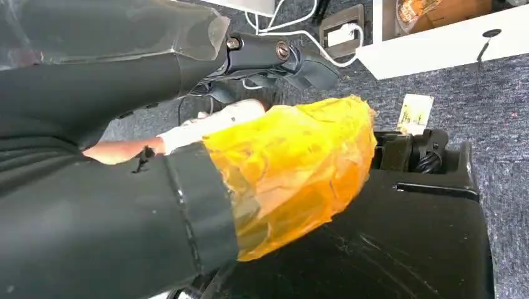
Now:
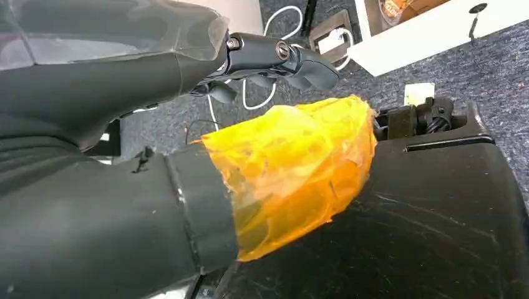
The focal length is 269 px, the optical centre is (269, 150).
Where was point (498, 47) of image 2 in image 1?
[502, 73]
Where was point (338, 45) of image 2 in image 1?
[347, 40]
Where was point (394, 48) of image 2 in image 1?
[402, 56]
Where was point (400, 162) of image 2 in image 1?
[389, 201]
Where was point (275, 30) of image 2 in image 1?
[286, 11]
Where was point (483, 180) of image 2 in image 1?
[461, 245]
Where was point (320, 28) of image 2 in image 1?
[332, 19]
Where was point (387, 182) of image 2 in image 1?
[372, 222]
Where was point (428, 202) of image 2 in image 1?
[407, 257]
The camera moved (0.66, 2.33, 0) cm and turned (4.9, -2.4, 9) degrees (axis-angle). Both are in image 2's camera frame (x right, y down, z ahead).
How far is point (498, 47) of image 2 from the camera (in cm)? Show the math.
Same point in image 1: (502, 73)
Lens distortion: small
With the camera's turn undone = (502, 73) rotated by (-4.9, 2.4, -9) degrees = (502, 59)
Parallax in y = 59 - 47 = 12 px
Pixels from centre = 59 - 150 = -91 px
Depth = (focal length * move down - pixels from centre * move ahead) / parallax = (269 * 2.33 - (-91) * 0) / 12 = (626.77 - 0) / 12 = 626.77 / 12 = 52.2 cm
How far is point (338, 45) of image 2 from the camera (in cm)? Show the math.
Same point in image 1: (347, 40)
Lens distortion: small
With the camera's turn undone = (347, 40) rotated by (-4.9, 2.4, -9) degrees = (340, 53)
Parallax in y = 53 - 45 = 8 px, too small to triangulate
Estimated depth ~ 73.1 cm
